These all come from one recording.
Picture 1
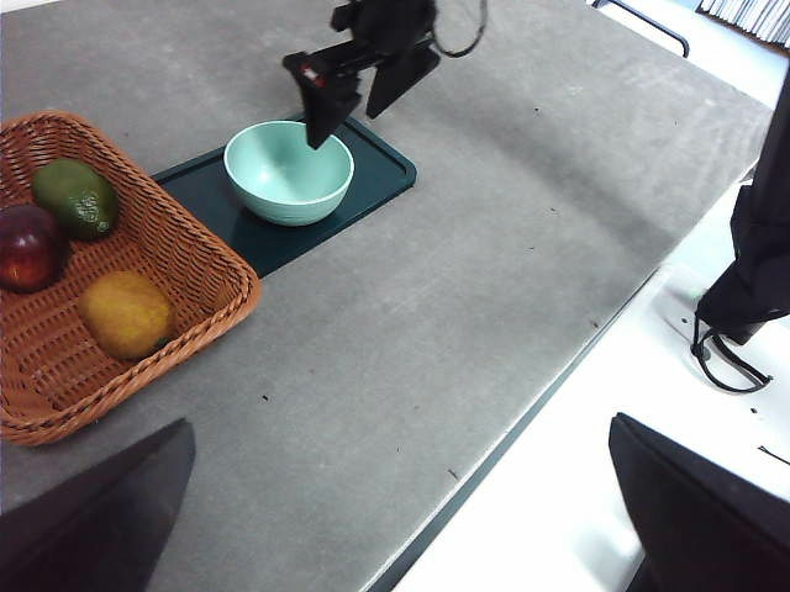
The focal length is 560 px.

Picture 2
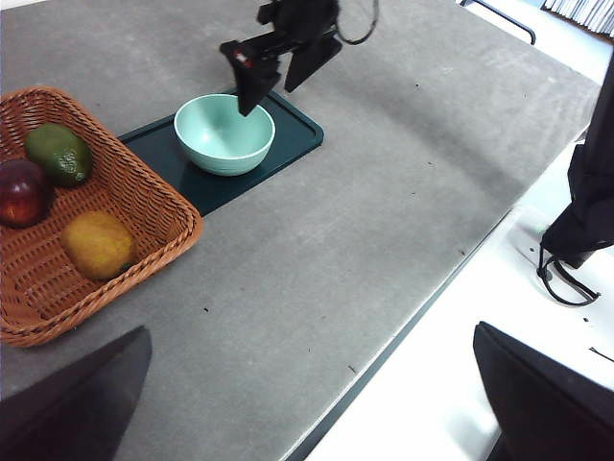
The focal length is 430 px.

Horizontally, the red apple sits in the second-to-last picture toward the left.
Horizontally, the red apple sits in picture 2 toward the left.
